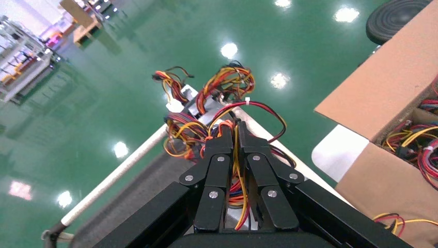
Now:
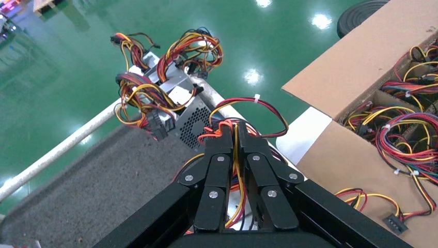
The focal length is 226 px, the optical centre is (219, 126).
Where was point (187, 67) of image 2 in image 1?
[222, 96]
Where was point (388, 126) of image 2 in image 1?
[430, 148]
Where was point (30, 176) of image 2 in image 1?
[92, 201]
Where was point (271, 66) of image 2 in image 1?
[299, 72]
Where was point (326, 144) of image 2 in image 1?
[365, 166]
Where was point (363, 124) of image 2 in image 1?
[403, 146]
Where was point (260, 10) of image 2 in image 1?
[281, 16]
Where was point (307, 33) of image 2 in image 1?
[333, 35]
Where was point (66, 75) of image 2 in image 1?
[104, 97]
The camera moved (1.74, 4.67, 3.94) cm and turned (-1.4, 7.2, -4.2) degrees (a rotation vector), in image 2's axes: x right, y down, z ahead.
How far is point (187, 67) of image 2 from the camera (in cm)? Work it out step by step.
Same point in image 1: (222, 96)
Lens distortion: small
Corrected for the turn = (222, 96) rotated by (1.4, -7.2, 4.2) degrees = (196, 89)
Shift in y = 89 - 67 = 22 px
Pixels from centre = 89 - 126 = -37 px
Depth = (focal length * move down - pixels from centre * move ahead) / shift = (226 * 4.67 - (-37) * 3.94) / 22 = (1055.42 - (-145.78)) / 22 = 1201.2 / 22 = 54.6 cm
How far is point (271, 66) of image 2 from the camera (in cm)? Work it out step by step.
Same point in image 1: (299, 72)
Lens distortion: small
Corrected for the turn = (299, 72) rotated by (1.4, -7.2, 4.2) degrees = (272, 73)
Shift in y = 73 - 66 = 7 px, too small to triangulate
Estimated depth ≈ 181.7 cm
